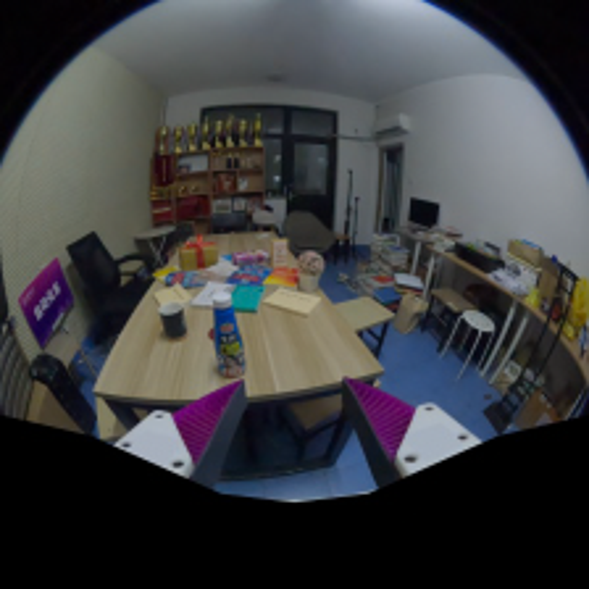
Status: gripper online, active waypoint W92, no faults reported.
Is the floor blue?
Yes, the floor is blue.
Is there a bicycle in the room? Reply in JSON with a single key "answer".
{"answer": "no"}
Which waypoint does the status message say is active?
The active waypoint is W92.
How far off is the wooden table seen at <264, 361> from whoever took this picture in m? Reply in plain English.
About 0.6m from the camera.
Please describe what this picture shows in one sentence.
A two-fingered gripper faces a wooden table holding a bottle, a cup, papers and a gift box, in a cluttered room with trophies on a shelf and a desk along the right wall.
